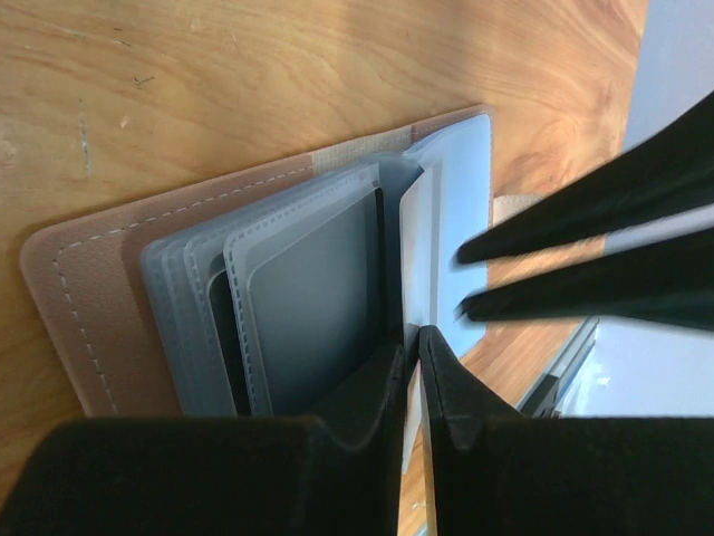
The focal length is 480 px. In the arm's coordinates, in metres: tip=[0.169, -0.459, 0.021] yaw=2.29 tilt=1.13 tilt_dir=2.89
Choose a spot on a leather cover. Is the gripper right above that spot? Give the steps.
Leather cover: at (81, 270)
Spot straight below the gripper: (381, 323)
Gap right in the picture ≈ -0.081 m
Gap up in the picture ≈ 0.041 m
Picture right, in the arm's axes = (cos(yaw), sin(yaw)) = (cos(2.29), sin(2.29)) = (-0.659, 0.752)
Picture up, in the arm's axes = (-sin(yaw), cos(yaw)) = (-0.752, -0.659)
Move = gap right * picture right + gap up * picture up = -0.081 * (-0.659, 0.752) + 0.041 * (-0.752, -0.659) = (0.023, -0.088) m
Target = tip + move = (0.169, -0.459) + (0.023, -0.088) = (0.192, -0.547) m
Distance to move = sqrt(0.023^2 + (-0.088)^2) = 0.091 m
Lined up (within 0.02 m)? 0.091 >= 0.02, so no
